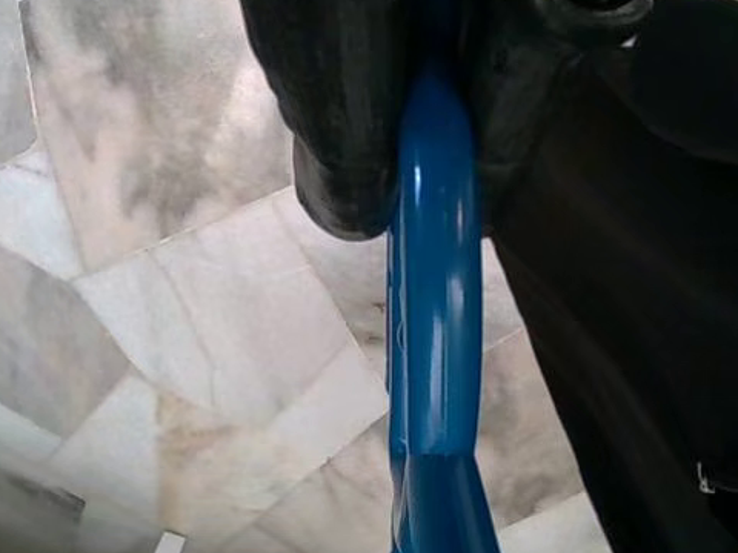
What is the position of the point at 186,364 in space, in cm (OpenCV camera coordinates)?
(-25.4, 12.2, 88.5)

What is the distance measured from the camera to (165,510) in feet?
3.171

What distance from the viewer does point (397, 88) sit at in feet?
0.202

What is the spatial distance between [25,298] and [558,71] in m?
0.927

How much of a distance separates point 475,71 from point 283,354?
0.842 m

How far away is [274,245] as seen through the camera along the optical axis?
815 millimetres

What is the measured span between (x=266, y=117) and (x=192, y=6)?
0.196 m

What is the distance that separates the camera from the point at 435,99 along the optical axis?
2.52 inches

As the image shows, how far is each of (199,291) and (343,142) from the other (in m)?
0.807

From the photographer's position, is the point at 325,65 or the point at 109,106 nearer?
the point at 325,65

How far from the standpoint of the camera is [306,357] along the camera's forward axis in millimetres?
887

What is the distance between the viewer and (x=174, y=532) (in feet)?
3.188

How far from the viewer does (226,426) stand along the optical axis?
3.048 ft

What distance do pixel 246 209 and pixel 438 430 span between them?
0.763 m

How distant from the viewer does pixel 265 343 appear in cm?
87.9

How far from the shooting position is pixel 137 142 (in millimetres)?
791

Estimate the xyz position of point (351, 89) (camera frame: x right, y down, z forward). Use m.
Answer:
(-0.002, -0.018, 0.060)

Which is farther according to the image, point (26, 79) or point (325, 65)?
point (26, 79)

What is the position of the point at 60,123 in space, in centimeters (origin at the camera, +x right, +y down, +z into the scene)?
(-39.0, -19.4, 78.9)

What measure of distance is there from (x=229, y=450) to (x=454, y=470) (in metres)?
0.934
